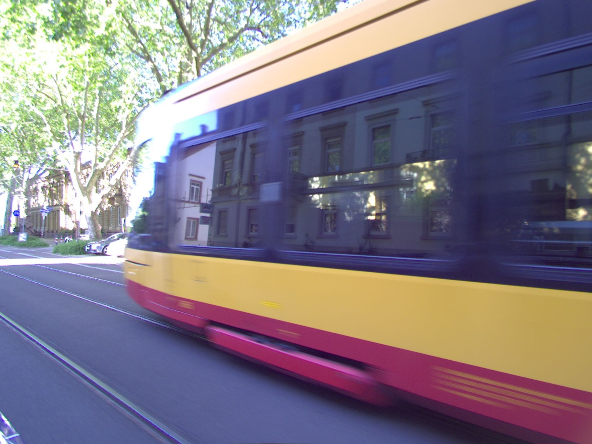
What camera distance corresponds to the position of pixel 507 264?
2.18 m

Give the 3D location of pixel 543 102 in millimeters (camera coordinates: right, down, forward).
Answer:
(2497, -1173, 3888)

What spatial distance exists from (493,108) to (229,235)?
3061 millimetres

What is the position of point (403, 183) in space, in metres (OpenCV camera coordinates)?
(0.74, -0.26, 2.62)

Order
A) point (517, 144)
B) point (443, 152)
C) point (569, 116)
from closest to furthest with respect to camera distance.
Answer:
point (443, 152) < point (569, 116) < point (517, 144)

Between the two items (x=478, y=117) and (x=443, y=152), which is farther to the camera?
(x=478, y=117)

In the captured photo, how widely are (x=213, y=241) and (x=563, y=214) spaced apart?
3618 mm

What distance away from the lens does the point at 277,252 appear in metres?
3.36

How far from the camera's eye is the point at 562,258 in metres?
2.00

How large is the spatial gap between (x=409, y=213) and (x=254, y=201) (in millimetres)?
2201

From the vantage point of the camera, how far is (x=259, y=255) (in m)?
3.38

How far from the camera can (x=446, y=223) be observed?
2.54 meters

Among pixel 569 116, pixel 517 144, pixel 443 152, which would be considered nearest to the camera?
pixel 443 152

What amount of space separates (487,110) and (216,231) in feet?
10.3

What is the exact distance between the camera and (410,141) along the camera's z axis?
2.58m

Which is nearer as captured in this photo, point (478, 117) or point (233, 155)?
point (233, 155)

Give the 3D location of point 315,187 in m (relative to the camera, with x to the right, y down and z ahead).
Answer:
(0.28, -0.49, 5.41)

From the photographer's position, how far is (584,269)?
1963 millimetres

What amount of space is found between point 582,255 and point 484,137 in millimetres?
2853

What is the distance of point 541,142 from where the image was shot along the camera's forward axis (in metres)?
4.17

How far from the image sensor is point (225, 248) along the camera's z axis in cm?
375

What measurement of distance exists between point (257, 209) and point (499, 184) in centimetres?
287
